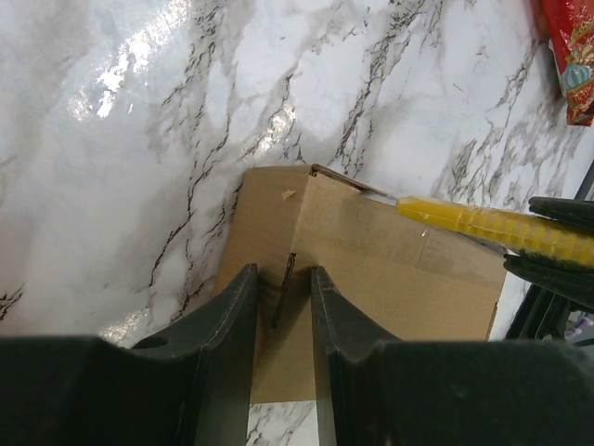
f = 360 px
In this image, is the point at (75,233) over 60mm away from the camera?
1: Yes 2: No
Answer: 1
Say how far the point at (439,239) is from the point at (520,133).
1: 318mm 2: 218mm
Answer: 2
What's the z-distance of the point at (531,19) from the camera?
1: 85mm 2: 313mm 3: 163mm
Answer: 2
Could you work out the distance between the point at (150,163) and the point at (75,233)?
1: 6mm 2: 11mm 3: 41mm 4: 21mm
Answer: 3
